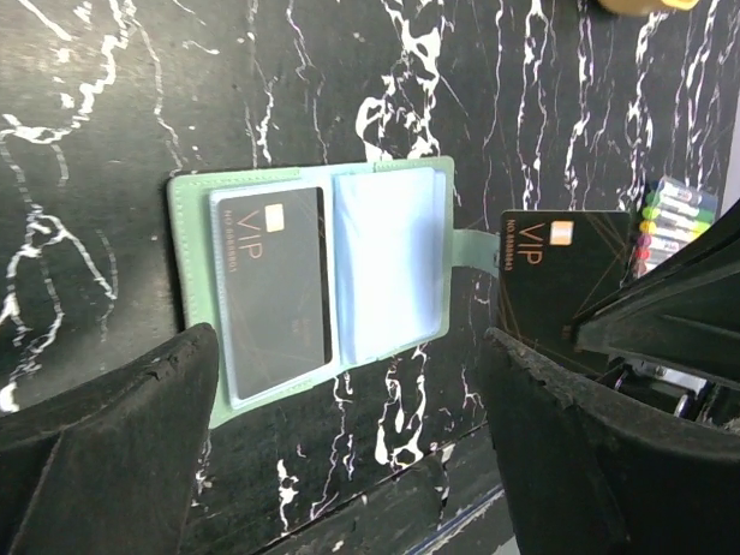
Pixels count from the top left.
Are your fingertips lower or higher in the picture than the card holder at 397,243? Lower
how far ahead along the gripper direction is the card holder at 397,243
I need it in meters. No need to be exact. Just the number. 0.10
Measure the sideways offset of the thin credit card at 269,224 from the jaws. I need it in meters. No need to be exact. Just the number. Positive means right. -0.03
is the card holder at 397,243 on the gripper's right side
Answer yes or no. Yes
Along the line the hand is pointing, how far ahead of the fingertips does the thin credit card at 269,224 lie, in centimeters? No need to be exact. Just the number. 7
